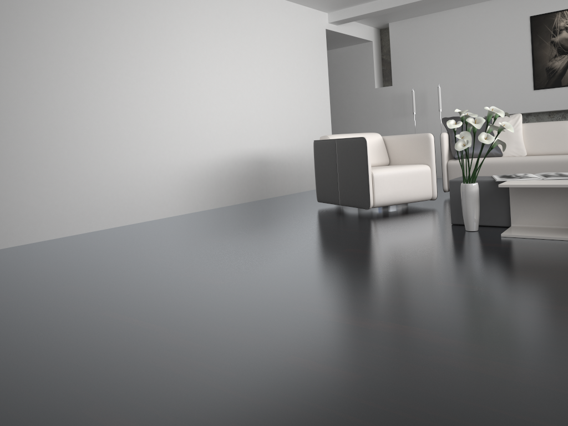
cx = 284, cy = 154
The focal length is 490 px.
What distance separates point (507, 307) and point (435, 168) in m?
2.72

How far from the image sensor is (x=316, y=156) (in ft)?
15.7

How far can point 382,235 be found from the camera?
10.5 ft

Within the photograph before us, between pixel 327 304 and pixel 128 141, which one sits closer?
pixel 327 304

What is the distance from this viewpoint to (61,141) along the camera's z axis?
155 inches

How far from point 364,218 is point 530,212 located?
125 centimetres

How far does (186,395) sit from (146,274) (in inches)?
54.1

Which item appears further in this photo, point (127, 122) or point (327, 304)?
point (127, 122)

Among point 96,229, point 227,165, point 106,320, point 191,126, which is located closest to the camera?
point 106,320

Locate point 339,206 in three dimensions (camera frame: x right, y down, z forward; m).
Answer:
(0.54, 0.51, 4.80)

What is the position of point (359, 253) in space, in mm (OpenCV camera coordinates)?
(425, 554, 2740)

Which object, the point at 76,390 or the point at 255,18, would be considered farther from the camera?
the point at 255,18

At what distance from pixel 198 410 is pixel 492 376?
2.47ft

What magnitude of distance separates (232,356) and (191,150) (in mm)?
3657

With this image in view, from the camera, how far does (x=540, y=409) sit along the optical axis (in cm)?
110

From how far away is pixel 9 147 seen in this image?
11.9ft

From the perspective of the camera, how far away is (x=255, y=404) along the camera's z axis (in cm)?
120

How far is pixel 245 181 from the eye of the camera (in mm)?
5603

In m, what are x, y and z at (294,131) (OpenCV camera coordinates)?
(0.13, -0.30, 6.35)

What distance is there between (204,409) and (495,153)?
4.48 m

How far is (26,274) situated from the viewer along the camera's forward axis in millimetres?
2723

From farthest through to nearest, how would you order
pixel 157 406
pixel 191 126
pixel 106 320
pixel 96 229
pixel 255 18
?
1. pixel 255 18
2. pixel 191 126
3. pixel 96 229
4. pixel 106 320
5. pixel 157 406

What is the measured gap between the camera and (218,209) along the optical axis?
16.7 ft
